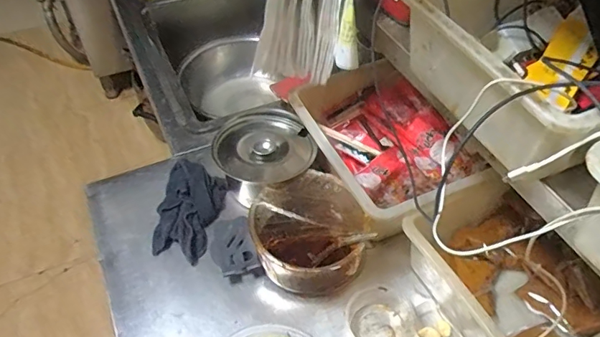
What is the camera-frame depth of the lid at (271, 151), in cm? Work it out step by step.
Opposite edges: (211, 147), (317, 147)
Real size across the view ~ 18.4 cm
Size in pixels = 317 - 211 = 106 px
Focal length ~ 460 px
Distance = focal length * real size / size in pixels = 460 * 18.4 / 106 = 79.8 cm
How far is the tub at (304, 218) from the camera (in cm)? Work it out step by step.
Opposite edges: (285, 181), (339, 289)
Real size across the view ~ 18.9 cm
Size in pixels = sqrt((339 - 285)**2 + (289 - 181)**2) = 121 px
Distance = focal length * real size / size in pixels = 460 * 18.9 / 121 = 71.9 cm
